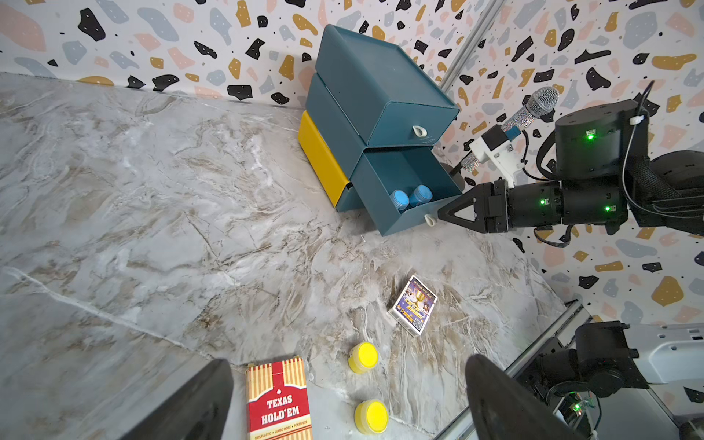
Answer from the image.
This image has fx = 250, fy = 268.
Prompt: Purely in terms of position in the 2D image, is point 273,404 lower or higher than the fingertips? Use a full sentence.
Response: Point 273,404 is lower in the 2D image.

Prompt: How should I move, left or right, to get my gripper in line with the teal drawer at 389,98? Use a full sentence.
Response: To grasp the teal drawer at 389,98, the jaws have to slide right.

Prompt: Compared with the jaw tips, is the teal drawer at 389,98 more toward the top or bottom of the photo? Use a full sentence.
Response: The teal drawer at 389,98 is nearer the top of the photo than the jaw tips.

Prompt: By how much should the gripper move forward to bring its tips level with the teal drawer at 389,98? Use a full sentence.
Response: Only counting the approach direction, the teal drawer at 389,98 is forward of the fingertip plane by 0.313 meters.

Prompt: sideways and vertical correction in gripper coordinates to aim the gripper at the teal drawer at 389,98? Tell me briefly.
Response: Move 0.057 meters right and 0.085 meters up.

